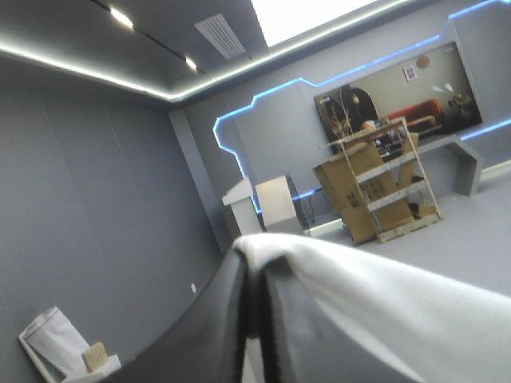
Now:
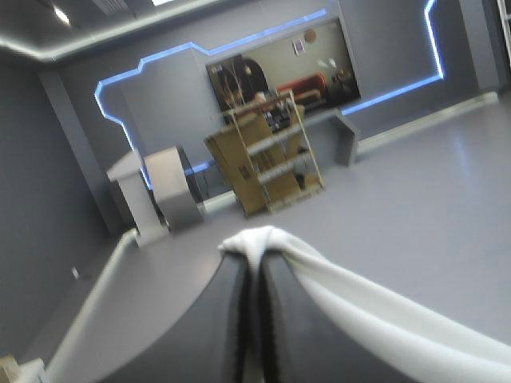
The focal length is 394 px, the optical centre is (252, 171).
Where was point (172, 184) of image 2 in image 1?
[280, 210]
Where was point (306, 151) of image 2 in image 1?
[421, 179]
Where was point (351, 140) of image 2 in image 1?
[473, 167]
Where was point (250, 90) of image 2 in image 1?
[358, 119]
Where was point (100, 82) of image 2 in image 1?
[217, 118]
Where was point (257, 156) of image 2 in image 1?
[367, 185]
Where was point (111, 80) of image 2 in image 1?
[227, 115]
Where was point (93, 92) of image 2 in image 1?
[212, 126]
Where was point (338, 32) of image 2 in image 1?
[455, 55]
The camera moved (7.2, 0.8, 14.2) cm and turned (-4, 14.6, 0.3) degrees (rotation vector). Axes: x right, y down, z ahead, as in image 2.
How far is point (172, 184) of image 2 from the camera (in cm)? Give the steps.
Match in image 1: (280, 210)
Lens distortion: small
With the camera's turn undone = (280, 210) rotated by (4, -14.6, -0.3) degrees = (179, 183)
Parallax in x = 179 - 172 = 7 px, too small to triangulate
Depth ≈ 484.5 cm
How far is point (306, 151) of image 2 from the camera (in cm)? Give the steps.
Match in image 1: (421, 179)
Lens distortion: small
With the camera's turn undone = (421, 179) rotated by (4, -14.6, -0.3) degrees = (312, 151)
Parallax in x = 312 - 306 = 6 px, too small to triangulate
Depth ≈ 470.3 cm
